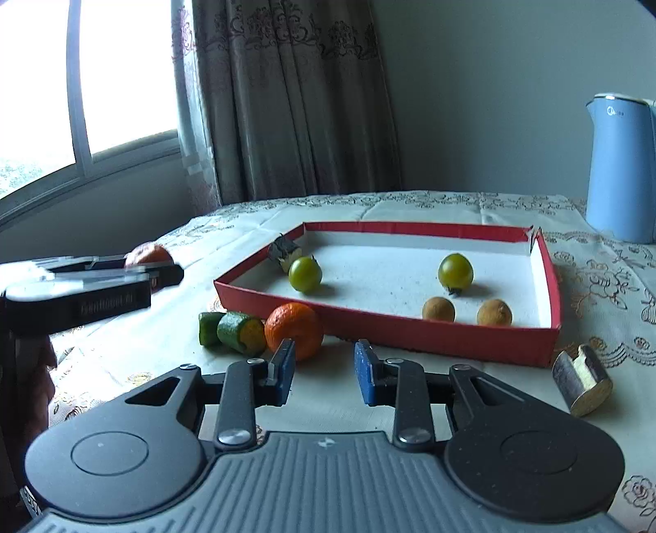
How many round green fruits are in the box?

There are two round green fruits in the box.

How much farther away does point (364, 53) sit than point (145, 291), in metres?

0.966 meters

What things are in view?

There are grippers, a red and white box, round green and brown fruits, an orange fruit, cut green and dark vegetable pieces, a blue jug, a patterned tablecloth, a curtain and a window.

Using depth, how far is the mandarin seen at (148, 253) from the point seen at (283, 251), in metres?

0.172 meters

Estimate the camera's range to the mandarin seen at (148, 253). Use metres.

0.206 meters

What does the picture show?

A robot gripper faces a cloth-covered table with a shallow red and white box, small round fruits and cut vegetable pieces, while another gripper holds a reddish-orange round item on the left.

